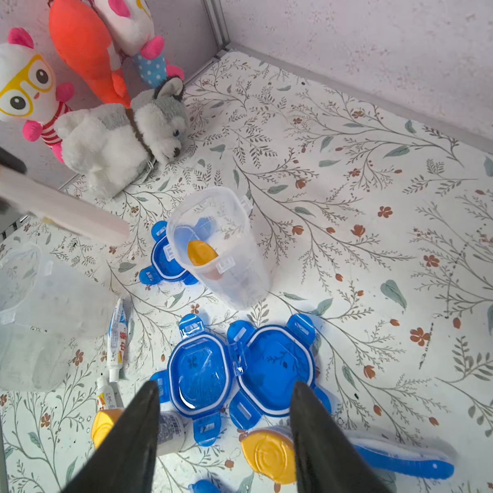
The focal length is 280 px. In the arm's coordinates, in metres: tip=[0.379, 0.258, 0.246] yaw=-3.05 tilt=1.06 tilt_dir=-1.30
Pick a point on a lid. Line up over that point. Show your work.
Lid: at (267, 447)
Where the gripper would land: (294, 421)
Gap right in the picture ≈ -0.008 m
Gap up in the picture ≈ -0.016 m
Picture right, in the arm's axes = (cos(yaw), sin(yaw)) = (cos(-3.05), sin(-3.05)) = (-0.996, -0.091)
Picture up, in the arm's axes = (-sin(yaw), cos(yaw)) = (0.091, -0.996)
Move = gap right · picture right + gap up · picture up = -0.008 · (-0.996, -0.091) + (-0.016) · (0.091, -0.996) = (0.007, 0.017) m
Target = tip + move = (0.379, 0.258) + (0.007, 0.017) = (0.386, 0.275) m
Length of the move = √(0.007² + 0.017²) = 0.018 m
Already lined up (within 0.02 m)? 0.018 < 0.02, so yes
